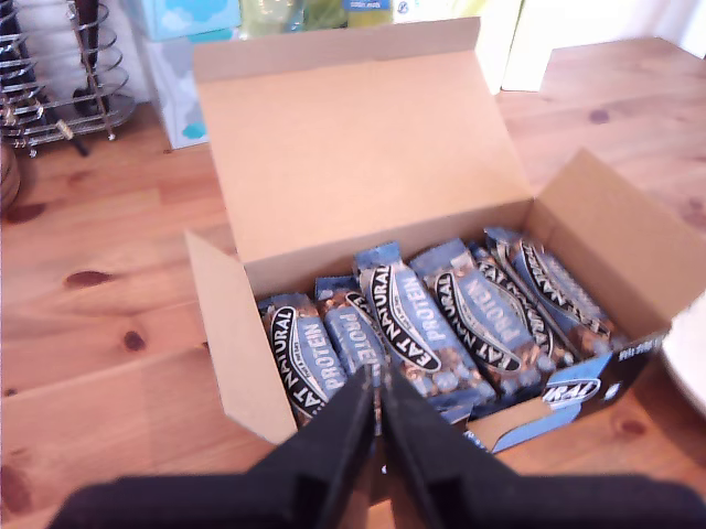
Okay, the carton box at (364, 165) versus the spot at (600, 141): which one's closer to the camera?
Going with the carton box at (364, 165).
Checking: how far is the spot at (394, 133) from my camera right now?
Around 39 centimeters.
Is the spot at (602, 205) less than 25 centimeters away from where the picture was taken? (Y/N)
N
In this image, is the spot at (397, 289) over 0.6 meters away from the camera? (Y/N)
N
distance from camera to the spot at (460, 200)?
It's about 38 centimeters away.
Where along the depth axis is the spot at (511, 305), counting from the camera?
Roughly 35 centimeters from the viewpoint.
